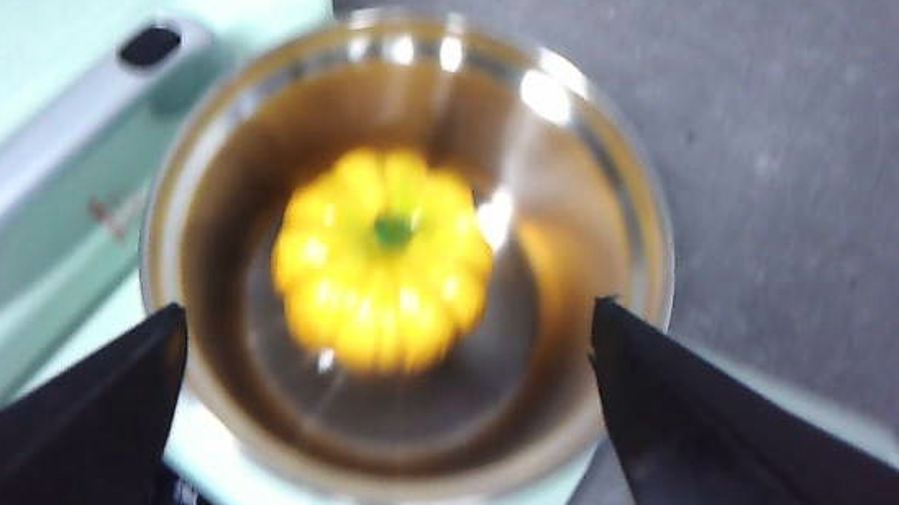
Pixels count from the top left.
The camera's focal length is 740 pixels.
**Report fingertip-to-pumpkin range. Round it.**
about 13 centimeters

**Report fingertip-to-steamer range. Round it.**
about 13 centimeters

